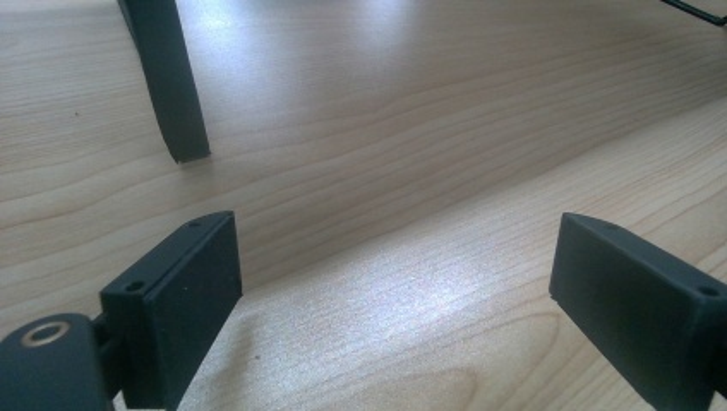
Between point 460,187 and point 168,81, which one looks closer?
point 168,81

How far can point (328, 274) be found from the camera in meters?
0.127

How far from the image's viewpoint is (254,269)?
12.4 centimetres

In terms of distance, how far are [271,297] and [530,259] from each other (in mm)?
96

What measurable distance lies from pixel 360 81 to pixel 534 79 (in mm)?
112

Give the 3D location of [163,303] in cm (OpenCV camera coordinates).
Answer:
(-3.3, 1.7, 6.2)

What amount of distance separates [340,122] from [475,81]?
0.308 ft

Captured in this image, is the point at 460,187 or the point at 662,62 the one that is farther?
the point at 662,62

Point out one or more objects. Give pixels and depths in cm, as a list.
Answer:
- shelf leg (165, 81): 11.9 cm

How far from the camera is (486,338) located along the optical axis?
0.390ft

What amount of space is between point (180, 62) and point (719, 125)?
11.48 inches

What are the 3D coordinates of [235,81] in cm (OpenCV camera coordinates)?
(-6.5, -6.4, 19.0)

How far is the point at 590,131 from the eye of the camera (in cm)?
20.2

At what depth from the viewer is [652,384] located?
6.7 cm

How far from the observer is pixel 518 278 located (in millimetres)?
135

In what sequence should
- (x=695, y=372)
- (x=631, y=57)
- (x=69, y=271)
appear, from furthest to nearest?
(x=631, y=57) > (x=69, y=271) > (x=695, y=372)

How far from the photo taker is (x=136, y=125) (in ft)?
0.528

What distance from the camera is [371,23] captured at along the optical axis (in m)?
0.252
